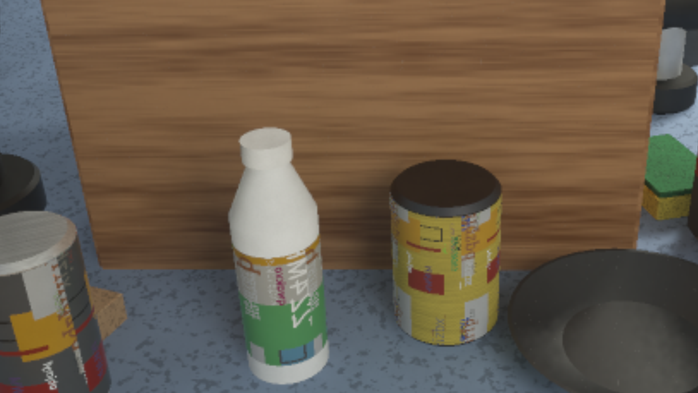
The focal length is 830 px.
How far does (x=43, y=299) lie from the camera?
48.4cm

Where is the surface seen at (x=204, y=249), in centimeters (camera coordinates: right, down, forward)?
(-11.2, 4.1, 66.3)

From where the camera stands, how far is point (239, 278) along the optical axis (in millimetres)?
527

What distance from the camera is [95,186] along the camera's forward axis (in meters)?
0.644

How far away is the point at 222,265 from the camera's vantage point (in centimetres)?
66.9

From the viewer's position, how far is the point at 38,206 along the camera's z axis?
0.750m

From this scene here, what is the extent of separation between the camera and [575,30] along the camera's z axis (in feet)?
1.784

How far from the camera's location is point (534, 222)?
62.1cm

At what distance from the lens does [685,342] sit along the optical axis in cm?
55.1

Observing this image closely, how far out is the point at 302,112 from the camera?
1.953 feet

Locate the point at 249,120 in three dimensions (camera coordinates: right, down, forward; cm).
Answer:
(-7.1, -5.5, 60.3)

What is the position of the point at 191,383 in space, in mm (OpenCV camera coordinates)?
(-102, 121, 558)
